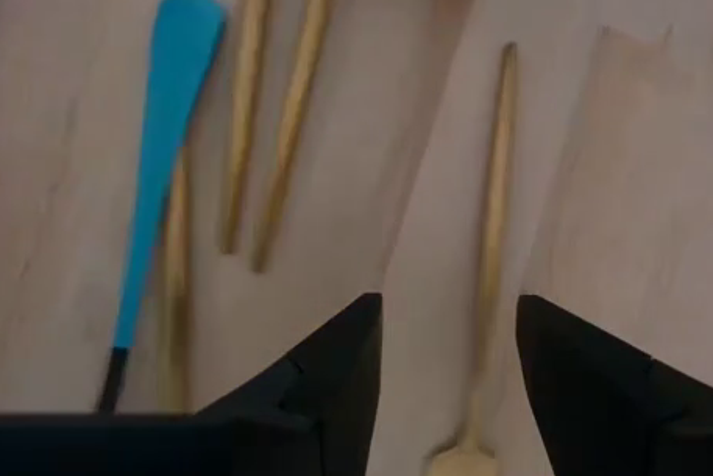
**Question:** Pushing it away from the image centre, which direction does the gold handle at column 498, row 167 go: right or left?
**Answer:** right

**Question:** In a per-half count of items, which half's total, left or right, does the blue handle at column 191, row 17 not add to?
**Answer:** right

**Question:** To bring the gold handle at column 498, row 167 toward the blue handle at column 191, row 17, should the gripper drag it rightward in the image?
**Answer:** no

